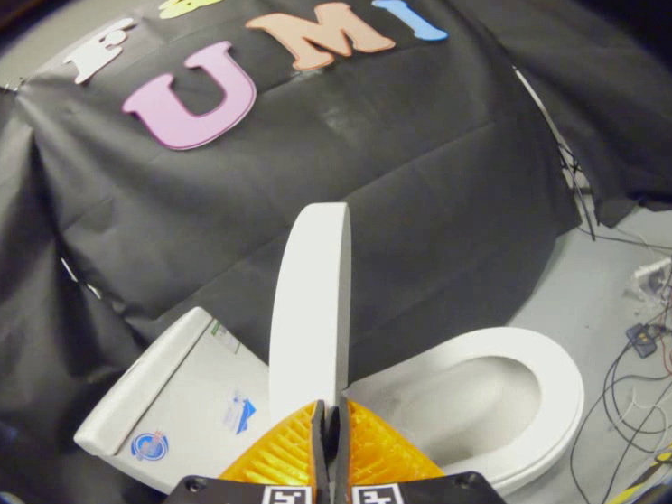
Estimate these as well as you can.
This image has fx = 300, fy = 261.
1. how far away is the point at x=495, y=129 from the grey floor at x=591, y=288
72.5 cm
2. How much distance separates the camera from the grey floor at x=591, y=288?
78.0 cm
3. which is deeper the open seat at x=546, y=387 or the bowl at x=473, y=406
The bowl
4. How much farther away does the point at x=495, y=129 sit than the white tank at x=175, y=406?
46.6 cm
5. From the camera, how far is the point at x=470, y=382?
39.6 cm
